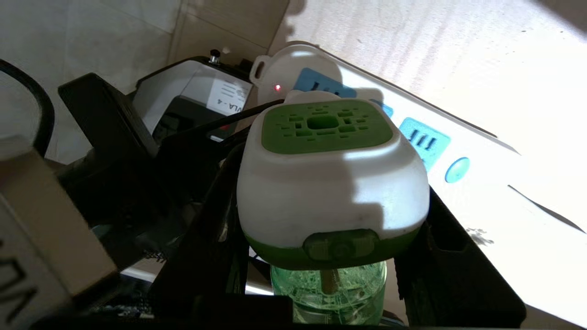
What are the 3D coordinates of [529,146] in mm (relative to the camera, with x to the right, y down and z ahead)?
(179, -13, 220)

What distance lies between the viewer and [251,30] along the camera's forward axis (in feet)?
3.241

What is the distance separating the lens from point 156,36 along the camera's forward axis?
101.7cm

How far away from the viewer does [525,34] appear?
190 mm

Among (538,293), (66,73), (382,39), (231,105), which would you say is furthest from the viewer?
(66,73)

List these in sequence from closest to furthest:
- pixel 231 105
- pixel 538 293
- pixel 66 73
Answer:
1. pixel 538 293
2. pixel 231 105
3. pixel 66 73

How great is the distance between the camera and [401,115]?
207 millimetres

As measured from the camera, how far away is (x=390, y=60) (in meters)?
0.203

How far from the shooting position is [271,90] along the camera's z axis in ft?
0.618

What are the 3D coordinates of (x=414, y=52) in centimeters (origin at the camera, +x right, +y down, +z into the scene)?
(8.2, -7.6, 20.0)

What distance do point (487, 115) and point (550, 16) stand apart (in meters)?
0.068

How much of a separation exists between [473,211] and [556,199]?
0.065 meters

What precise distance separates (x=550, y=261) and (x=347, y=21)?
0.281 m

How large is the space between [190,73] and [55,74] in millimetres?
723

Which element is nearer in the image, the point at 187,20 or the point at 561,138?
the point at 561,138

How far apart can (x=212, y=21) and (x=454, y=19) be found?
3.150 feet

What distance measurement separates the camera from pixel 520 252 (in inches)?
10.36

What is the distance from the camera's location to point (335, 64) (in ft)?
0.626

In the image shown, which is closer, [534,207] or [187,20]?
[534,207]

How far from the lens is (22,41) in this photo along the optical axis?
105.2 cm

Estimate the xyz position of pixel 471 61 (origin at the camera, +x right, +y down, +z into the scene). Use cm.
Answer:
(12.0, -7.0, 19.8)

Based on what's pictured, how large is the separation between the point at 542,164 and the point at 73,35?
1341mm
